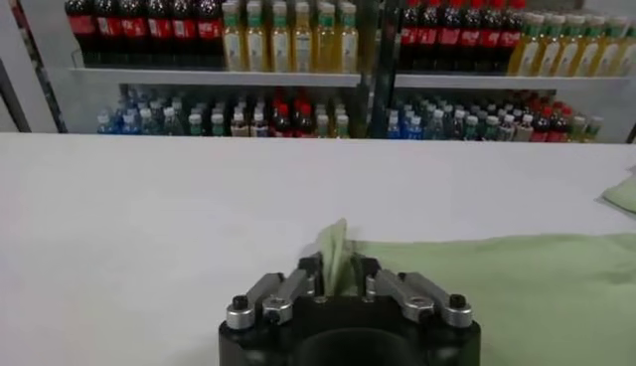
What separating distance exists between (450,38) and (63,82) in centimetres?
119.1

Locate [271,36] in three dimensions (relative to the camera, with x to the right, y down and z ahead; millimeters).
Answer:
(-142, -464, 998)

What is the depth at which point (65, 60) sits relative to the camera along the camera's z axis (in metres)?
1.001

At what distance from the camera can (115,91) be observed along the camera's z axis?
3.553 feet

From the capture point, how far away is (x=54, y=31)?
940 millimetres

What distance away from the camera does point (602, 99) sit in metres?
1.240

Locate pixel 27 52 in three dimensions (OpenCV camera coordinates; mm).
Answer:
(-795, -371, 889)

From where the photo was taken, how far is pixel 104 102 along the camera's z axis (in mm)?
1086

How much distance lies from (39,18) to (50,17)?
0.033 m

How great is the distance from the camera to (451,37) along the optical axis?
3.255 ft

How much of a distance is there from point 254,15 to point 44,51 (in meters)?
0.602

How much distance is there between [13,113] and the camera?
1637 mm

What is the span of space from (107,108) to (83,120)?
3.79 inches

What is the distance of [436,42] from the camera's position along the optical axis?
99.9 cm
